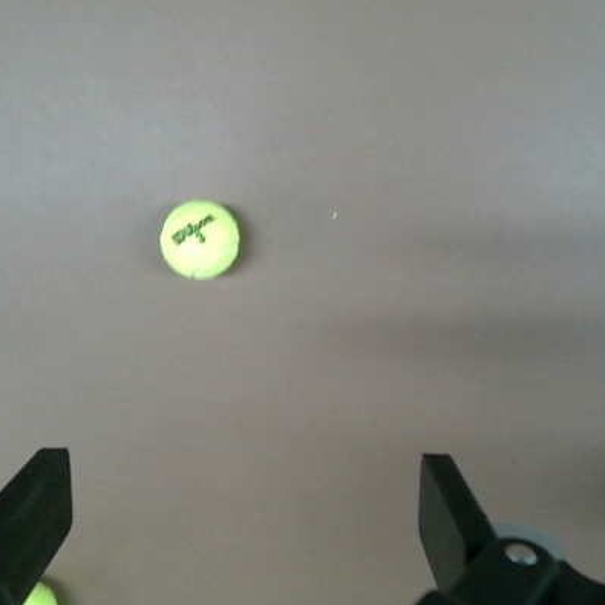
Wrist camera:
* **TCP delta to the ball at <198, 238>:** 62 millimeters left, then 53 millimeters up, then 343 millimeters forward
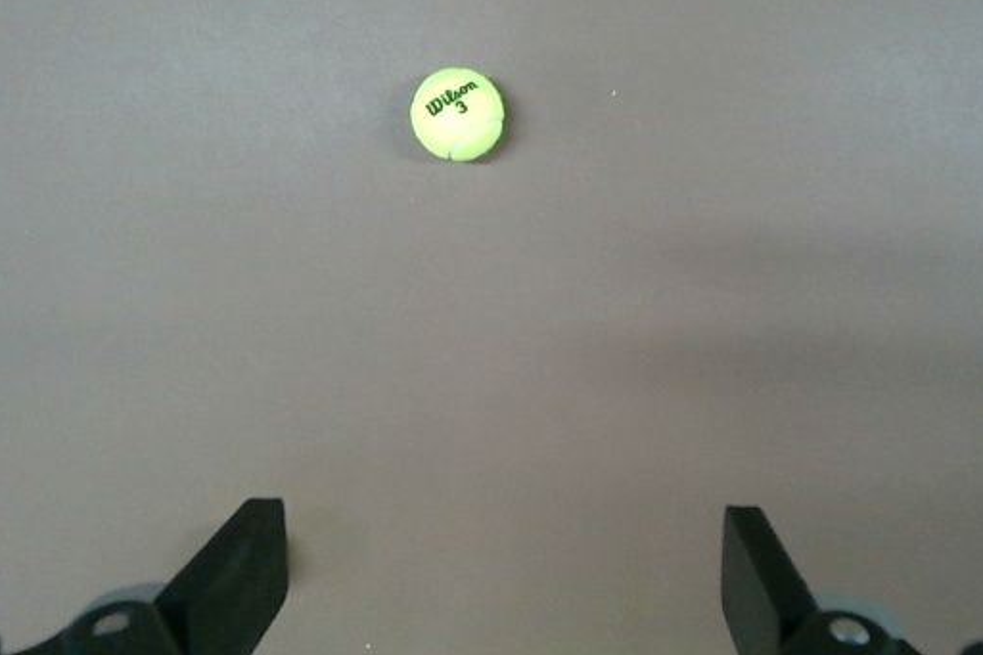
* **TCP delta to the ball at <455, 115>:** 60 millimeters left, then 138 millimeters up, then 383 millimeters forward
